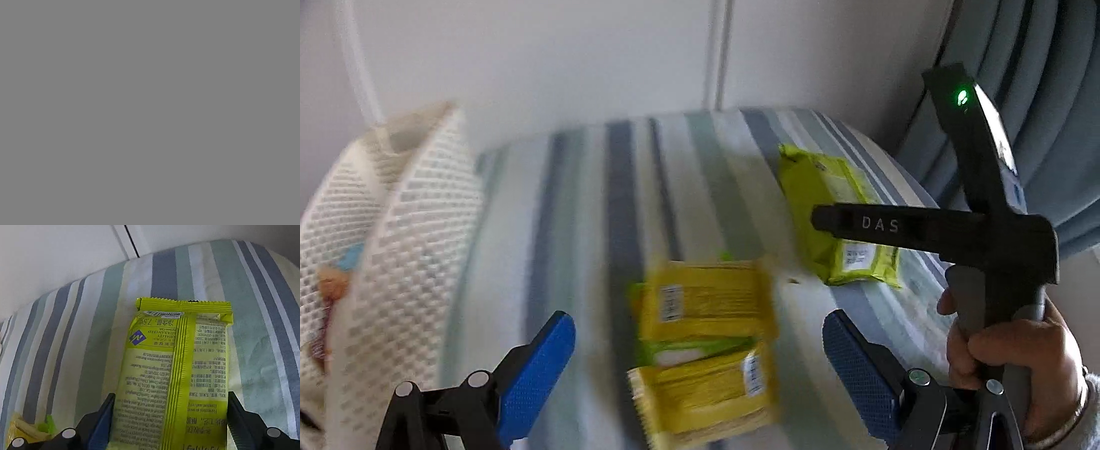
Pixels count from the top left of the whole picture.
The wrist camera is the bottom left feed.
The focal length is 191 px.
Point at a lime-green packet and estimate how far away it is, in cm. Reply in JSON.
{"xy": [172, 398], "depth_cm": 10.0}
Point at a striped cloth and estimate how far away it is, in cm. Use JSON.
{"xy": [264, 334], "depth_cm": 15.7}
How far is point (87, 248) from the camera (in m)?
0.255
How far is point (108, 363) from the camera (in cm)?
18.0
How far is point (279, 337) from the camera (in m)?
0.152
